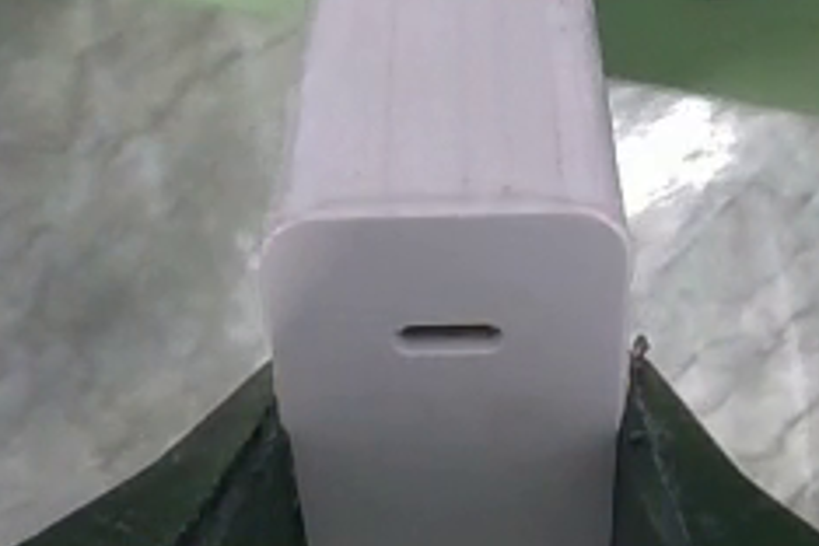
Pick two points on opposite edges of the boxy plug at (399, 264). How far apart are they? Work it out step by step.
True size ≈ 2.8 cm
Edge pixels: (264, 264), (628, 264)
Apparent size = 628 - 264 = 364 px
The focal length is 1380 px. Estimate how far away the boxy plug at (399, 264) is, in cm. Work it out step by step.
Depth = focal length * true size / apparent size = 1380 * 2.8 / 364 = 10.6 cm
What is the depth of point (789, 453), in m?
0.24
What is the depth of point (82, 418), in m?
0.25
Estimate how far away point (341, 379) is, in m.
0.11
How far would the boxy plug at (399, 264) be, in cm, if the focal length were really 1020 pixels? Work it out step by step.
Depth = focal length * true size / apparent size = 1020 * 2.8 / 364 = 7.8 cm
